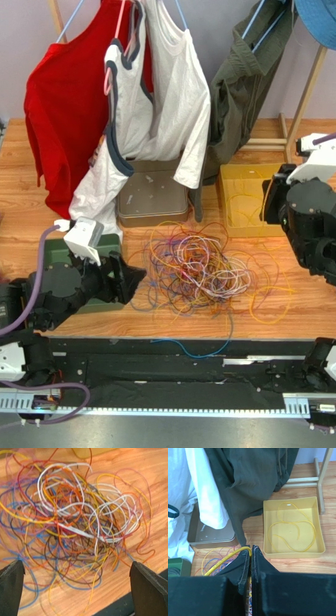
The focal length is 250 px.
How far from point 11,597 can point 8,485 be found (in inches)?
12.87

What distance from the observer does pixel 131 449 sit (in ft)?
1.834

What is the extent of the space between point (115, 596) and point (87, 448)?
0.895 feet

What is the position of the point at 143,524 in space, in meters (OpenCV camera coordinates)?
(0.119, -0.015, 0.500)

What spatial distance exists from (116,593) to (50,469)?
253mm

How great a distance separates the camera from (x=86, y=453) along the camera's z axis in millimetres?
479

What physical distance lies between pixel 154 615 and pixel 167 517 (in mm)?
456

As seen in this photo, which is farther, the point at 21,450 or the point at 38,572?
the point at 21,450

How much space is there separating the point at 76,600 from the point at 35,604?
6.7 centimetres

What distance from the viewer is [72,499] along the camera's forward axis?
43.4 cm

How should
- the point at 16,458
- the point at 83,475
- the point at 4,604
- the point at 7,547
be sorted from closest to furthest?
1. the point at 4,604
2. the point at 7,547
3. the point at 16,458
4. the point at 83,475

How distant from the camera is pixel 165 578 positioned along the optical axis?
484 millimetres

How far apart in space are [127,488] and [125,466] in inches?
2.06

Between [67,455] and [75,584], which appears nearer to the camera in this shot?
[75,584]

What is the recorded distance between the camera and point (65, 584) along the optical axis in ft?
1.301

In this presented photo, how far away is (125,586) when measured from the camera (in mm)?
437

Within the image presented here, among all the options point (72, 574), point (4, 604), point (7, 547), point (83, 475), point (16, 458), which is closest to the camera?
point (4, 604)

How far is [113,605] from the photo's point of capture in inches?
16.50

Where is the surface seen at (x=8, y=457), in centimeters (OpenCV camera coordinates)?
(-13.3, -13.1, 43.3)

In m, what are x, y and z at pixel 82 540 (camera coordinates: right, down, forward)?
(-0.003, 0.015, 0.428)

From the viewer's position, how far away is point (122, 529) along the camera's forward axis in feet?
1.539

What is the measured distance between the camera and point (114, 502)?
486 mm

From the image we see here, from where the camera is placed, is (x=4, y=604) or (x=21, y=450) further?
(x=21, y=450)
